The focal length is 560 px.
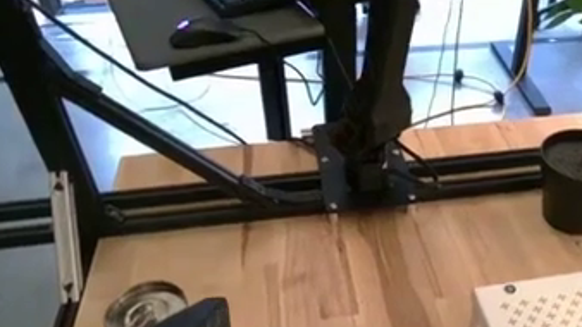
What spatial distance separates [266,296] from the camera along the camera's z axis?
0.66 meters

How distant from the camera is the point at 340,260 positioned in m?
0.69

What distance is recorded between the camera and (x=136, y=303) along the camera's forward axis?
0.55 m

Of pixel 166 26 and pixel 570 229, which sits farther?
pixel 166 26

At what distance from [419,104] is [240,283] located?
2146 mm

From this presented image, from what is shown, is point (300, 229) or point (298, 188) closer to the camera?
point (300, 229)

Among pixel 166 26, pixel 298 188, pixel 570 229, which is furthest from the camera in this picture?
pixel 166 26

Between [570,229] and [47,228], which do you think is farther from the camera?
[47,228]

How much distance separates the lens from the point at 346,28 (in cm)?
115.2

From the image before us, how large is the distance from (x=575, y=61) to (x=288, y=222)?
2.73m

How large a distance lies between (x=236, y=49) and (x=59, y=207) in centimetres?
50.4

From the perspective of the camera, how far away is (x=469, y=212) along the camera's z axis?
739 millimetres

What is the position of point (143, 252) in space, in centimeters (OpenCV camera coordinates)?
(-18.5, 11.5, 74.4)

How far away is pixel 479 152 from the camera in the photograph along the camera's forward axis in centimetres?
84.2

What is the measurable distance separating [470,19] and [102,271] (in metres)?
3.07

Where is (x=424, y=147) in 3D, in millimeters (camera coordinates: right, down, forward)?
(212, -26, 868)

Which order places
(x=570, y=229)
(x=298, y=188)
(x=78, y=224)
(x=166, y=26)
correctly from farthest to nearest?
1. (x=166, y=26)
2. (x=298, y=188)
3. (x=78, y=224)
4. (x=570, y=229)

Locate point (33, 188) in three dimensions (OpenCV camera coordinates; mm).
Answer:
(-1017, 109, 2410)

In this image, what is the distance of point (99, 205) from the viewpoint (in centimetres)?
75.0

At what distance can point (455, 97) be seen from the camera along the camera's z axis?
269.4 centimetres

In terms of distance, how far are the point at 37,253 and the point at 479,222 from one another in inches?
68.79

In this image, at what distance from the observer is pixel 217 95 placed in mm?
2743

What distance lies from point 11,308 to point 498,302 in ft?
5.86
